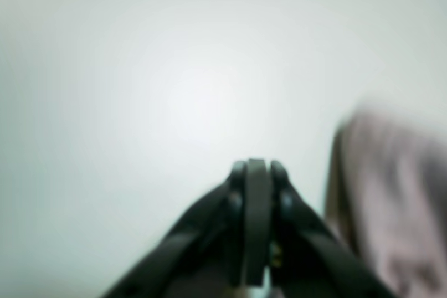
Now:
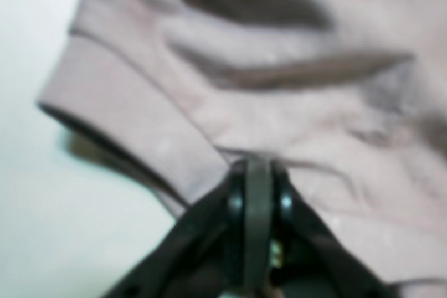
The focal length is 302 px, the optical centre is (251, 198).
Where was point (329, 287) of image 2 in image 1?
on the gripper
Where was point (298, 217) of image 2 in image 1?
on the gripper
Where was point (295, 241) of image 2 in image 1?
on the gripper
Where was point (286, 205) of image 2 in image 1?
on the gripper
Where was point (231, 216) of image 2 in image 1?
on the gripper
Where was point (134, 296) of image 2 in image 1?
on the gripper
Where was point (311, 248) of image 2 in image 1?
on the gripper
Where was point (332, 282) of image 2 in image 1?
on the gripper
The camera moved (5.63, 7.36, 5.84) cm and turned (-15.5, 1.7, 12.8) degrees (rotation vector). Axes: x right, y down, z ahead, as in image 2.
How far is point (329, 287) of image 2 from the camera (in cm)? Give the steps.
Same point in image 1: it moves with the camera, so can't triangulate
Depth by eye ≈ 6.9 cm
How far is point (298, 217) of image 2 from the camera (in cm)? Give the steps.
Same point in image 1: it moves with the camera, so can't triangulate
Depth by eye ≈ 9.1 cm
